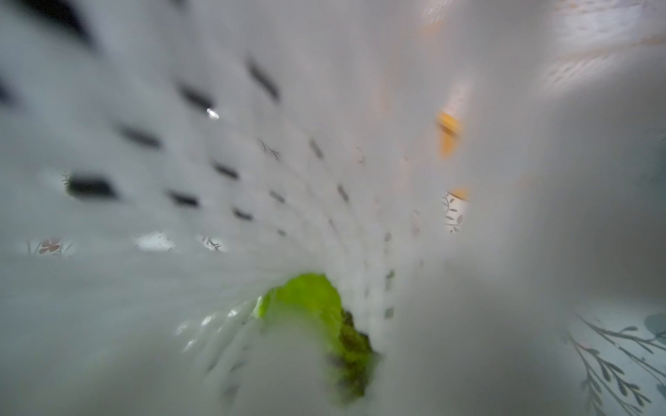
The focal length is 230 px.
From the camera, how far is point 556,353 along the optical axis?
0.436ft

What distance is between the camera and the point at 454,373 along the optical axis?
5.07 inches

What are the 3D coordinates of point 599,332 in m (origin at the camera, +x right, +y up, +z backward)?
(0.161, -0.072, -0.139)

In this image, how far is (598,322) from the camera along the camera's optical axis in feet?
0.464

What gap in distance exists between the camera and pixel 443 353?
134 millimetres

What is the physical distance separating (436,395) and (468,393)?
0.266 ft

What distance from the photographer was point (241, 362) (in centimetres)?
8.0

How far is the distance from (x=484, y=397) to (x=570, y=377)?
0.168ft

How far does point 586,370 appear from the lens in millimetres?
130

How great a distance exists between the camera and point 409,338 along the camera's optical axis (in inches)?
4.93

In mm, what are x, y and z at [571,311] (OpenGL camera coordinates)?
(150, -62, -144)

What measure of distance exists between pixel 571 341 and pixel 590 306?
0.092 feet

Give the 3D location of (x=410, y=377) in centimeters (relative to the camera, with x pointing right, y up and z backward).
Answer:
(3.4, -6.8, -9.8)

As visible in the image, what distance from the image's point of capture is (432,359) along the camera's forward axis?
0.073 meters

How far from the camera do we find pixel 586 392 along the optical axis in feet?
0.409
